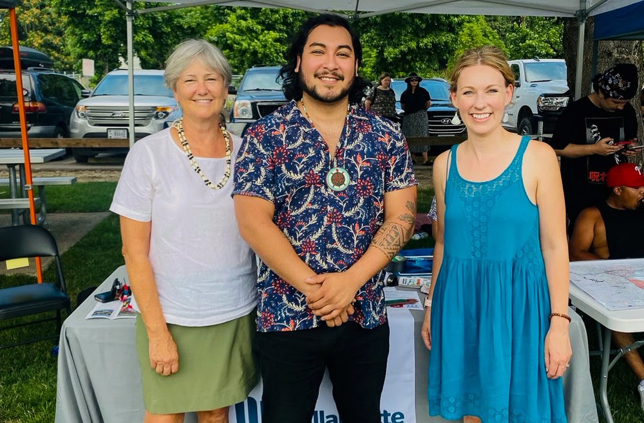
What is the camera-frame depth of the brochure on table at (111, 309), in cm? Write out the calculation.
Opposite edges: (86, 315), (137, 311)
True size parallel to the image plane: about 21.5 cm
Size in pixels = sqrt((137 - 86)^2 + (315 - 311)^2) = 51 px
Focal length: about 580 px
Depth = focal length * true size / size in pixels = 580 * 21.5 / 51 = 244.5 cm
